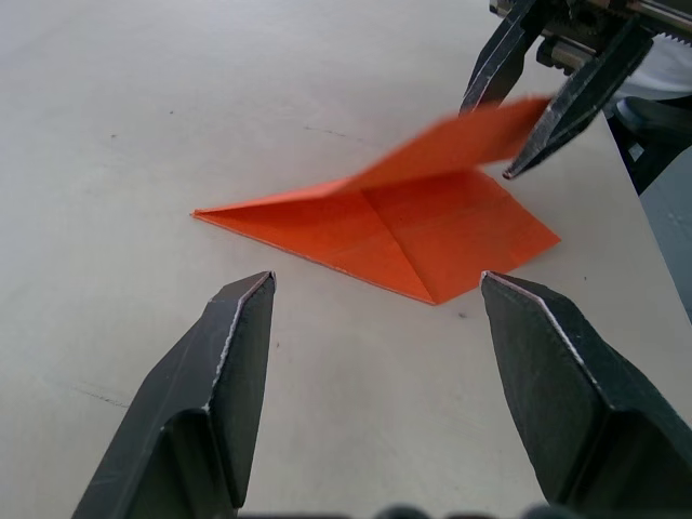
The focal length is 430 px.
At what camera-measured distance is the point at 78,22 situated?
0.230 metres

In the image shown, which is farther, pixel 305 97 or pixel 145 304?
pixel 305 97

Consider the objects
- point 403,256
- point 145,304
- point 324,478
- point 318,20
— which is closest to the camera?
point 324,478

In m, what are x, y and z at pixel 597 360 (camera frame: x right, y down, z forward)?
(0.038, 0.016, 0.063)

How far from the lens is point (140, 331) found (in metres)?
0.129

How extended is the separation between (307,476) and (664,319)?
158 millimetres

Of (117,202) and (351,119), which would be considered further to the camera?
(351,119)

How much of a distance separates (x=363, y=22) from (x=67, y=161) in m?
0.220

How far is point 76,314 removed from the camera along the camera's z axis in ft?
0.421

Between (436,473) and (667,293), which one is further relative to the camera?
(667,293)

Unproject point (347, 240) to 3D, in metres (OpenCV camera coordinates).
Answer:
(0.001, -0.006, 0.166)

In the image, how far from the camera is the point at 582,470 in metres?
0.062

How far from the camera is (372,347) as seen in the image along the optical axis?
14.0 centimetres

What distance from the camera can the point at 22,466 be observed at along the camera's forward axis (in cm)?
10.2

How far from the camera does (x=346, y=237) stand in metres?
0.167

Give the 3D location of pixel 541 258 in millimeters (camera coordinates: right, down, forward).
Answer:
(84, 1, 182)

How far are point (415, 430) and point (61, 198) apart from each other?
0.147m

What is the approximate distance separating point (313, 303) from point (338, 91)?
13.7cm

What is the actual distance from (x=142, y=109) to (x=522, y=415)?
196mm

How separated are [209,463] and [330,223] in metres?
0.118

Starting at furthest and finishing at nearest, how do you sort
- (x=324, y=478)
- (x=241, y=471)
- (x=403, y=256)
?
1. (x=403, y=256)
2. (x=324, y=478)
3. (x=241, y=471)

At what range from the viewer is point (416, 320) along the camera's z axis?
0.151 m

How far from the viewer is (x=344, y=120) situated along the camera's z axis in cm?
21.6
